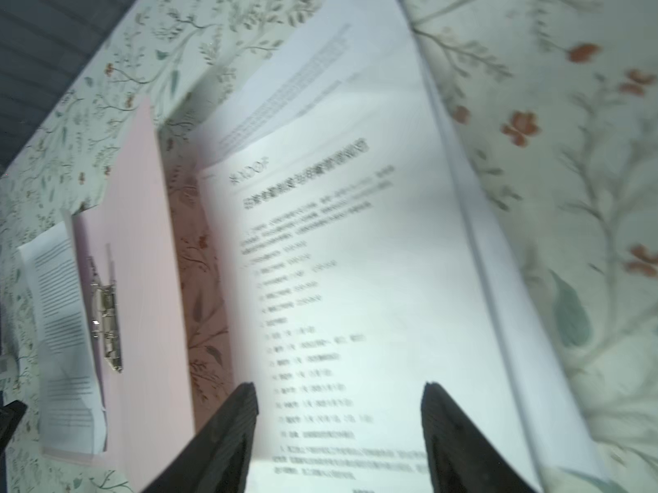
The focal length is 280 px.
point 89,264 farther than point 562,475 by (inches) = 10.0
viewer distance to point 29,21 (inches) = 15.1
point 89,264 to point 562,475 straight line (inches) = 19.9
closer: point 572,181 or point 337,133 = point 572,181
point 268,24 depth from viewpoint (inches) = 9.1
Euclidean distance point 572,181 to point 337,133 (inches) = 5.5
